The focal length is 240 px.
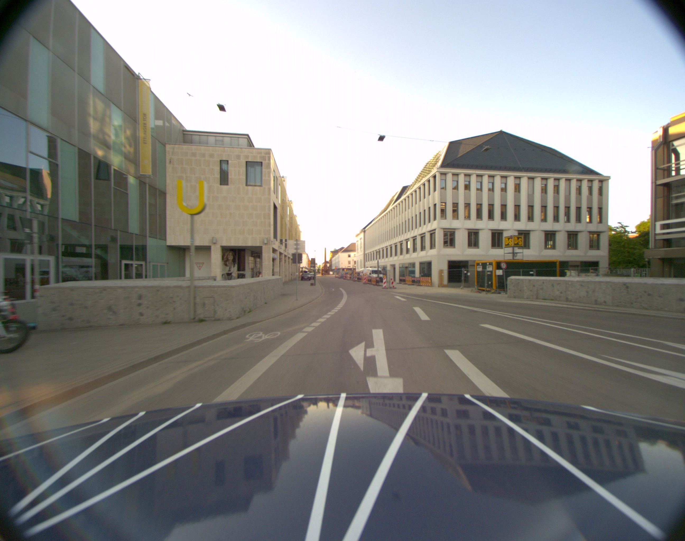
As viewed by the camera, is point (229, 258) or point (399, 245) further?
point (399, 245)

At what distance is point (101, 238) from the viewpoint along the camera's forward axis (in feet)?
73.6

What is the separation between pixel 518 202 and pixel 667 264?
13032 mm

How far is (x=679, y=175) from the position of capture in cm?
1870

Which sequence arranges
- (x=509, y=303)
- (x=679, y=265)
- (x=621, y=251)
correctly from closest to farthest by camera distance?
(x=509, y=303) < (x=679, y=265) < (x=621, y=251)

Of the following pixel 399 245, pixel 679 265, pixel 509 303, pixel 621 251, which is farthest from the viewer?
pixel 621 251

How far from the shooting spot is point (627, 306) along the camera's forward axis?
9587 millimetres

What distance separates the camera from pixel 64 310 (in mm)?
6833

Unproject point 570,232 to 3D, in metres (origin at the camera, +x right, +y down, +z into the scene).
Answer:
(26.98, -4.87, 28.59)

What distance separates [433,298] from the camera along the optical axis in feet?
50.1

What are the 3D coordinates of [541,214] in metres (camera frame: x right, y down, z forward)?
(23.03, -6.83, 28.00)

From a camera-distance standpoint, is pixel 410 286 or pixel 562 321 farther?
pixel 410 286

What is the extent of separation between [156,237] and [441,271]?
95.4 ft

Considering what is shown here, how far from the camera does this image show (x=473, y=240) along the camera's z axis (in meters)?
27.3

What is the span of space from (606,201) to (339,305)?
3718 centimetres

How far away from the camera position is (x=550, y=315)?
352 inches

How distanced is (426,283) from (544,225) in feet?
50.4

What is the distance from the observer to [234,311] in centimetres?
748

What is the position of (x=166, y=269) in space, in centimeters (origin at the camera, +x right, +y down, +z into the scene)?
(-1707, -35, 2311)

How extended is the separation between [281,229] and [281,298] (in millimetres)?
15780

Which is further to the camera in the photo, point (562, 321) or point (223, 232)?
point (223, 232)

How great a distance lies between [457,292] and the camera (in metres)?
21.0

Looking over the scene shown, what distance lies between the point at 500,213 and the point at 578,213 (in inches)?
421
